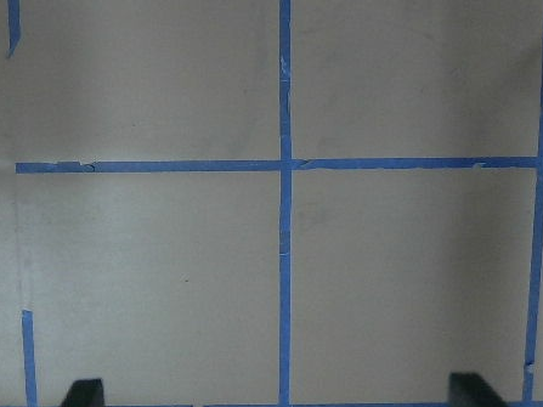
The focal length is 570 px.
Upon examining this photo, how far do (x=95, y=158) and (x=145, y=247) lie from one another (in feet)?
0.311

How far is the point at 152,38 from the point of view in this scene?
497mm

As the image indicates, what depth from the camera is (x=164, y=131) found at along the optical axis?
511 millimetres

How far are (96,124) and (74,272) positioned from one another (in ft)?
0.465

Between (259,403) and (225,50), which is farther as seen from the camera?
(259,403)

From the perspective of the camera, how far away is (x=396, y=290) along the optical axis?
55.0 centimetres

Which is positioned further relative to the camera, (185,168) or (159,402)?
(159,402)

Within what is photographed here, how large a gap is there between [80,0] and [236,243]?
0.261 meters

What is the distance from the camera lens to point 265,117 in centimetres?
51.6

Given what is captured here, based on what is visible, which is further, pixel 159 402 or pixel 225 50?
pixel 159 402

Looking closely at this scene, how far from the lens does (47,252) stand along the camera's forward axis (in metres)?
0.521

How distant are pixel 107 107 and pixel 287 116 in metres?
0.164

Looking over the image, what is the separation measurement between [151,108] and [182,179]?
0.071 metres

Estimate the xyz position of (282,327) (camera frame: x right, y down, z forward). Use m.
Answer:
(0.010, 0.119, 0.548)

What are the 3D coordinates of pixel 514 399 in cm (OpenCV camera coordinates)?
(23.7, 19.1, 57.6)

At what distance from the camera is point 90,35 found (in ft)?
1.616

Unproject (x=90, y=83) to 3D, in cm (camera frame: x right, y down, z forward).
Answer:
(-16.4, -10.9, 49.9)

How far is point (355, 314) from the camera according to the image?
0.551 meters

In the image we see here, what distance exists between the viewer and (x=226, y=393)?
55.5cm

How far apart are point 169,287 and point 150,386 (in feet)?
0.334

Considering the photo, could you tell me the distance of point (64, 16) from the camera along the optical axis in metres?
0.488
